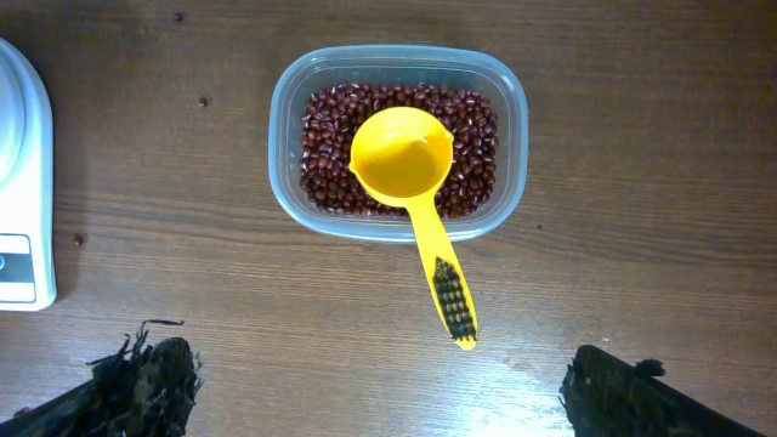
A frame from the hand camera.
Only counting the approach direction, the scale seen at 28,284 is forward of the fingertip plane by 18 centimetres.
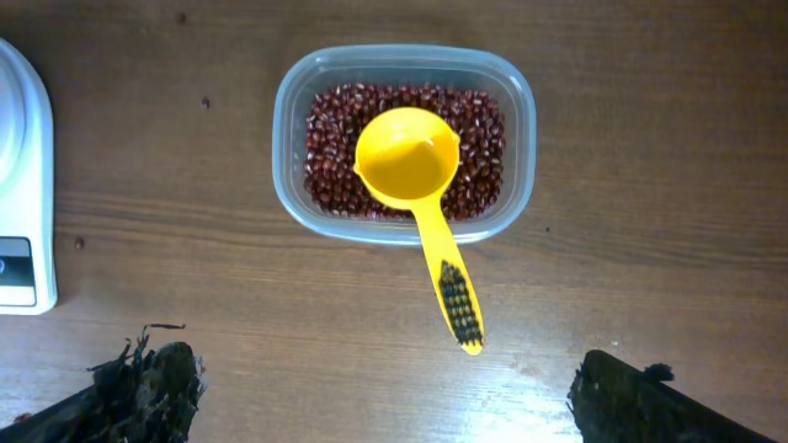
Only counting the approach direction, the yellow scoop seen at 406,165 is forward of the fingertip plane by 18 centimetres.
